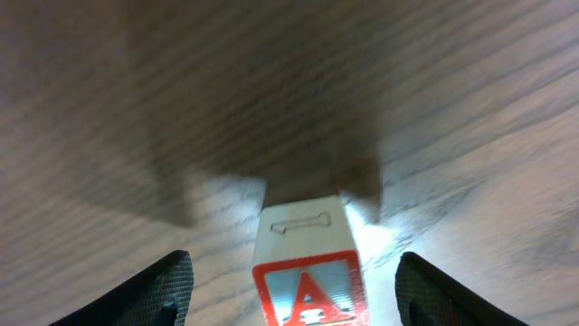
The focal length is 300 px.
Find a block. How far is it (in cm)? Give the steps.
Location: (306, 263)
Opposite edges: (254, 278), (357, 258)
Size in the image = √((357 - 254)² + (278 - 258)²) = 105 px
Real size ≈ 2.9 cm
Distance from the camera = focal length · real size / size in the image = 300 · 2.9 / 105 = 8.3 cm
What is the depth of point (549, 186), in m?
0.104
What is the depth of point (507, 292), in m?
0.122
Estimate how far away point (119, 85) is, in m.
0.090
